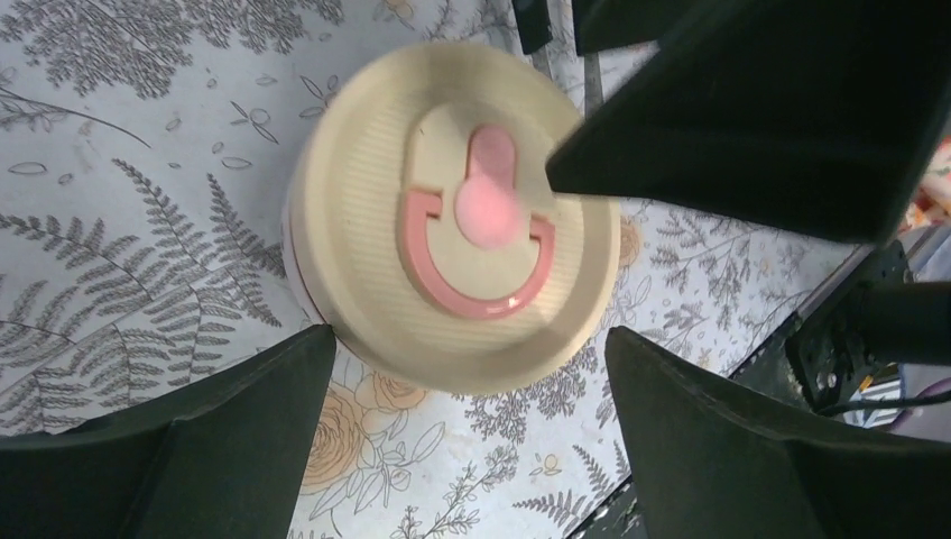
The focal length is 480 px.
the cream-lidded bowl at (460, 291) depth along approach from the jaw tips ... 11 millimeters
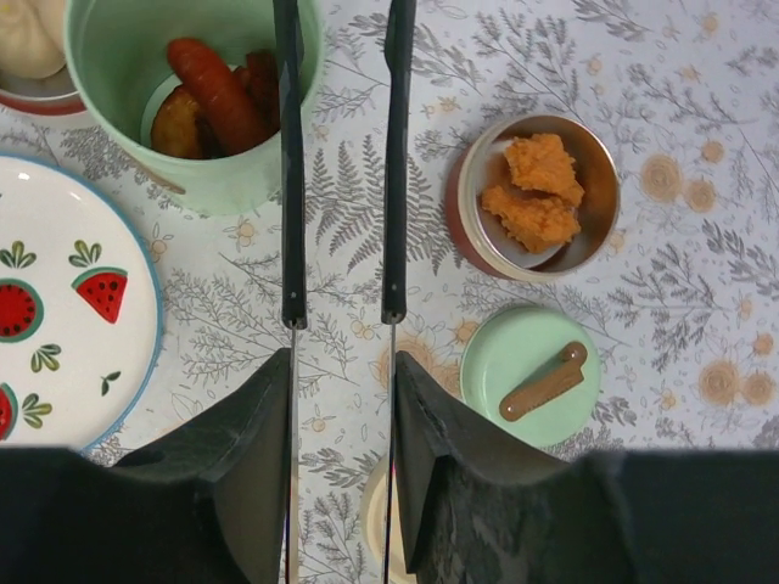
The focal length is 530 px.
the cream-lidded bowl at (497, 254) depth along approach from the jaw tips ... 163 millimeters
